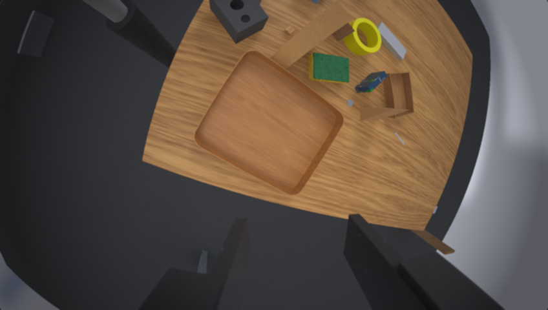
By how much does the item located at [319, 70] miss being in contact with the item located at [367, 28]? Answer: 4.5 centimetres
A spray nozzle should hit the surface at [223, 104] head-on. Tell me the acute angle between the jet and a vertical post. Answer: 0 deg
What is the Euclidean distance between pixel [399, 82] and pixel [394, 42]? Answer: 13.1 centimetres
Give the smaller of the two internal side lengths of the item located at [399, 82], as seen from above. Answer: 9.8 centimetres
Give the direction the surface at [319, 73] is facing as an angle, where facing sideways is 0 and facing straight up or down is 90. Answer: 90 deg
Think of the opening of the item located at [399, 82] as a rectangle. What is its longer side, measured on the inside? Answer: 13.2 centimetres
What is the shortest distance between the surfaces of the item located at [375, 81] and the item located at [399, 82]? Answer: 3.7 centimetres
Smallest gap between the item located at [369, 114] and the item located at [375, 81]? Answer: 4.1 centimetres
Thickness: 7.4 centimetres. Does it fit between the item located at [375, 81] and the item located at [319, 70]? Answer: No
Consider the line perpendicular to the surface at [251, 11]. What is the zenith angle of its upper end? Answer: 0 deg
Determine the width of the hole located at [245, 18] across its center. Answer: 1.9 centimetres
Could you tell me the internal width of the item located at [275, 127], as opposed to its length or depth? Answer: 23.8 centimetres
